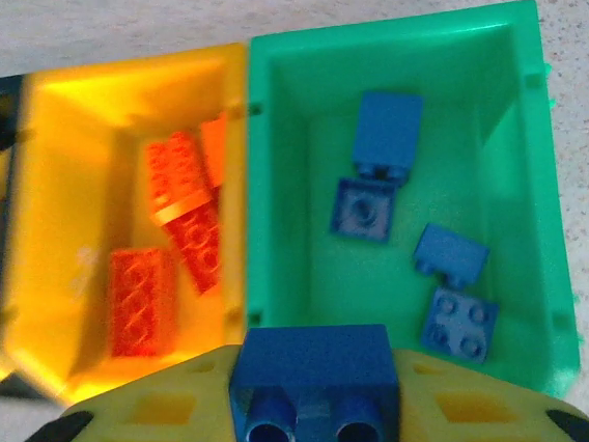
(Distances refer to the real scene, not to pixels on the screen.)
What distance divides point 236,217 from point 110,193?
120mm

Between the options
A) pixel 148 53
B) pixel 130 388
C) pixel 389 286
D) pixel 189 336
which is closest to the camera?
pixel 130 388

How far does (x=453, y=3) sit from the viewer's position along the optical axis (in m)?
0.241

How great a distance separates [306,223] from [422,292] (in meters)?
0.074

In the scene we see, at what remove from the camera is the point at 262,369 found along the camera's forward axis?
0.257ft

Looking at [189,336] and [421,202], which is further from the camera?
[189,336]

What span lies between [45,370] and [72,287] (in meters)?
0.042

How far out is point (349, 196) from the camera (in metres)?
0.219

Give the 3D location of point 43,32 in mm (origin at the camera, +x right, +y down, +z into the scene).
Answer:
(-197, -148, 323)

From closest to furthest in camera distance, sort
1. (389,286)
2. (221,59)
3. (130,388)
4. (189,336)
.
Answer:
(130,388)
(221,59)
(389,286)
(189,336)

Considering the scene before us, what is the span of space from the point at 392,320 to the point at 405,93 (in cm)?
12.2

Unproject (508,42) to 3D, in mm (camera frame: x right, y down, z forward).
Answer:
(86, -72, 158)

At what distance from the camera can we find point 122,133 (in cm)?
26.5

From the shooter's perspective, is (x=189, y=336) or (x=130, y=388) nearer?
(x=130, y=388)

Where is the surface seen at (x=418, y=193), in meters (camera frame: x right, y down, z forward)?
(0.070, -0.016, 0.227)

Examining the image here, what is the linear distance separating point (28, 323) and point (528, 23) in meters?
0.256

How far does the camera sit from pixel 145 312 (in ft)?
0.783

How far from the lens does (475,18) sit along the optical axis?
0.159 meters

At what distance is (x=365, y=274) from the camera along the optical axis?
228mm

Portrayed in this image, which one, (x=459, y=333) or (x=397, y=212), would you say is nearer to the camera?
(x=459, y=333)

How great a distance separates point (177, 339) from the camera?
250 mm

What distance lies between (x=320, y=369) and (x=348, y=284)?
155 mm

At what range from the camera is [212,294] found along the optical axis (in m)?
0.250
